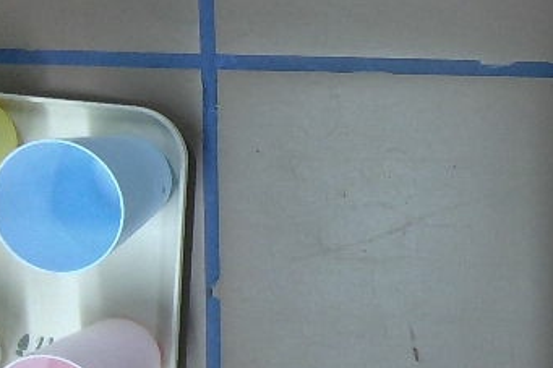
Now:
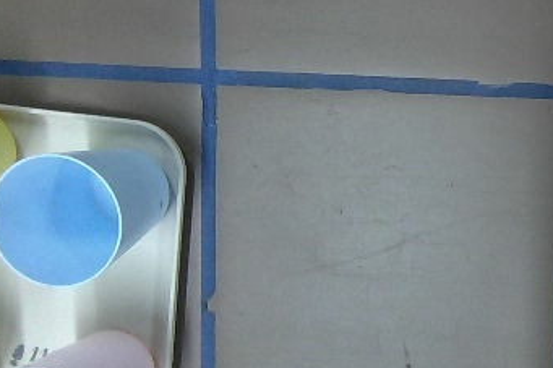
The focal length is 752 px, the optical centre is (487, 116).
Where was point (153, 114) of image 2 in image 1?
[153, 99]
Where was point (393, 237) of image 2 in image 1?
[397, 220]
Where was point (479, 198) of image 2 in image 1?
[482, 179]
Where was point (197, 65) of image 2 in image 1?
[196, 50]
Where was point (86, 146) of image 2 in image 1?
[87, 133]
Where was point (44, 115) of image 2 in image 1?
[44, 103]
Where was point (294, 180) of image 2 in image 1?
[296, 164]
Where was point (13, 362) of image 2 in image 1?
[19, 351]
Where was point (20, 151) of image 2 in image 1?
[20, 139]
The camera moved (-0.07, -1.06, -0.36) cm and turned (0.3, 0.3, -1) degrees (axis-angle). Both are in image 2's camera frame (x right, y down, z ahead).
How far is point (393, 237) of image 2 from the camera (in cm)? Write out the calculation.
Match in image 1: (397, 220)
Lens distortion: small
Without the rotation = (397, 220) rotated by (-0.3, -0.3, 1) degrees = (391, 222)
Parallax in y = 222 - 237 = -15 px
Pixels from centre = 222 - 116 = 106 px
Depth = (focal length × move down - pixels from centre × move ahead) / parallax = (752 × (-1.06) - 106 × (-0.36)) / (-15) = (-797.12 - (-38.16)) / (-15) = -758.96 / (-15) = 50.6 cm
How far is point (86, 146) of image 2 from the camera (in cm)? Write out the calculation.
Match in image 1: (87, 133)
Lens distortion: small
Without the rotation = (87, 133) rotated by (-0.3, -0.3, 1) degrees = (82, 130)
Parallax in y = 130 - 146 = -16 px
Pixels from centre = 130 - 116 = 14 px
Depth = (focal length × move down - pixels from centre × move ahead) / parallax = (752 × (-1.06) - 14 × (-0.36)) / (-16) = (-797.12 - (-5.04)) / (-16) = -792.08 / (-16) = 49.5 cm
